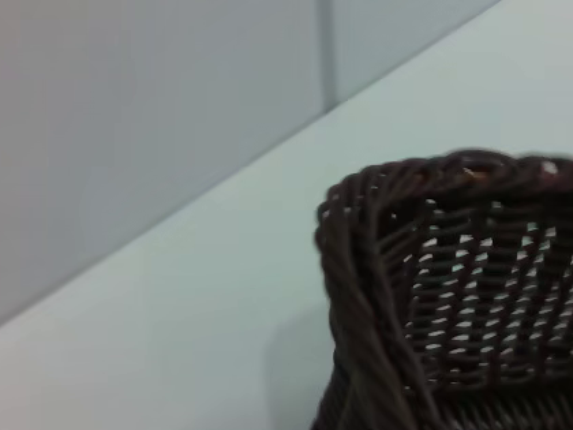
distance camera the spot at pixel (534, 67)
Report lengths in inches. 20
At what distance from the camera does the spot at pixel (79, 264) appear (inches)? 17
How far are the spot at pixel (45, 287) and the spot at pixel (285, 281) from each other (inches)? 5
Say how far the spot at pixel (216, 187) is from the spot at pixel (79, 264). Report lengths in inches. 4
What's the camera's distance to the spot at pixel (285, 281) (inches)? 17
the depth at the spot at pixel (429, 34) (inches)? 21
